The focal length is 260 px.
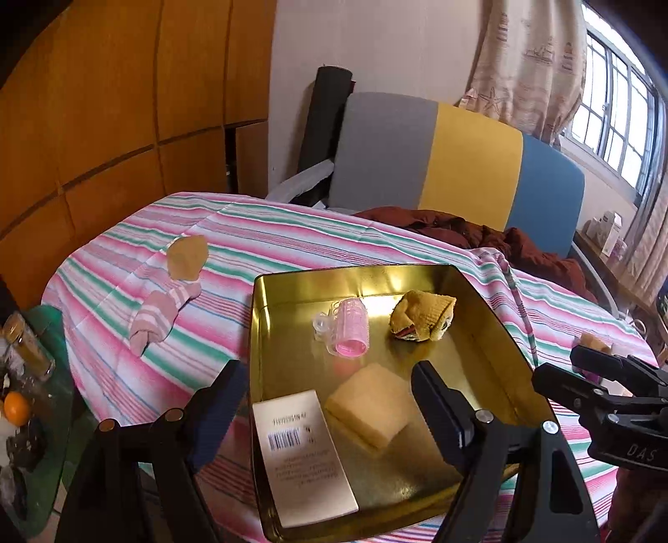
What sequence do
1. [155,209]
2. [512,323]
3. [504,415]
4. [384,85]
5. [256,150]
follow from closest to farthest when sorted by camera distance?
[504,415] < [512,323] < [155,209] < [384,85] < [256,150]

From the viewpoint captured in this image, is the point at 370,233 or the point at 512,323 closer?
the point at 512,323

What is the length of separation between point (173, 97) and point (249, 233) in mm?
690

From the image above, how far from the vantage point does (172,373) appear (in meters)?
0.234

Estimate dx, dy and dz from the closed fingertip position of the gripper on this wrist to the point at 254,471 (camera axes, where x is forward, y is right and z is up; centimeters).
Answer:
(0.2, -4.7, -8.2)

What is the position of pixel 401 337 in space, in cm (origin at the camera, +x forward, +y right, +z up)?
(28.5, 8.5, -5.2)

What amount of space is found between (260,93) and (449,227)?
1154 millimetres

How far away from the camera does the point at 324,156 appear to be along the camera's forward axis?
103.8 cm

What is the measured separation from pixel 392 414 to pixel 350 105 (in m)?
1.104

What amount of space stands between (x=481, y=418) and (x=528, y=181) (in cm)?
109.2

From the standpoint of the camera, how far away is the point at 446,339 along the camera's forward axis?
298 mm

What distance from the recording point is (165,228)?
475 millimetres

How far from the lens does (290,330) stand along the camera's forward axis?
0.298 metres

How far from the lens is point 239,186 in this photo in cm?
114.4

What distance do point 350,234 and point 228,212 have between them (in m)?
0.284

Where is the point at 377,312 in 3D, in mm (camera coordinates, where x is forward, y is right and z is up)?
(328, 64, -26)

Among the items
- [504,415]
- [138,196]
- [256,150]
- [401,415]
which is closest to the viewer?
[401,415]

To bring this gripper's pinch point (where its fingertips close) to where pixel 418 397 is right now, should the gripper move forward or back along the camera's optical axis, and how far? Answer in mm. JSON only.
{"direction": "back", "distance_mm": 31}

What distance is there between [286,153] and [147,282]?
1.243 meters

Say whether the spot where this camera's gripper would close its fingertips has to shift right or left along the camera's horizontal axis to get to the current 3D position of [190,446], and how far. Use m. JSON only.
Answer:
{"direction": "left", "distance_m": 0.041}

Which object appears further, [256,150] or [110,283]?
[256,150]

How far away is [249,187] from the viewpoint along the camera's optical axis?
124.8cm

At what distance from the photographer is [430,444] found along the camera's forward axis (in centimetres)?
19.8

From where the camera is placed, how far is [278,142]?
1272 mm

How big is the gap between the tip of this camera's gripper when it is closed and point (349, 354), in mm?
140

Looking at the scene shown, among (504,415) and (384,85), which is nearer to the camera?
(504,415)

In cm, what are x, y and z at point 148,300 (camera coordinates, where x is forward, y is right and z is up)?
(25.8, -22.0, -1.0)
